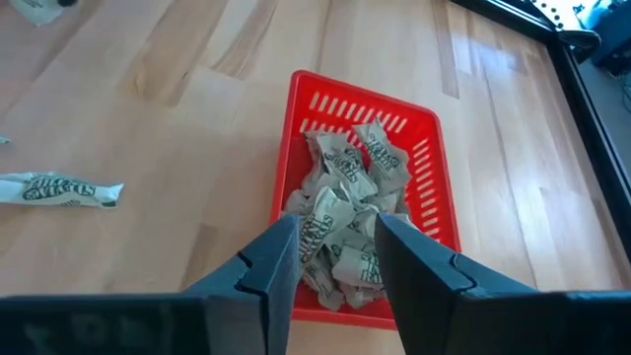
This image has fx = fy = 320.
If an outpainting tool extended the scene outward past the crinkled packet located at (388, 172), away from the stray packet located at (49, 188), which border would grow, left or right? Answer in JSON. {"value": "right"}
Would a rule saying the gripper must be to the left of the stray packet located at (49, 188), in the camera's view, be satisfied? Answer in JSON. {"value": "no"}
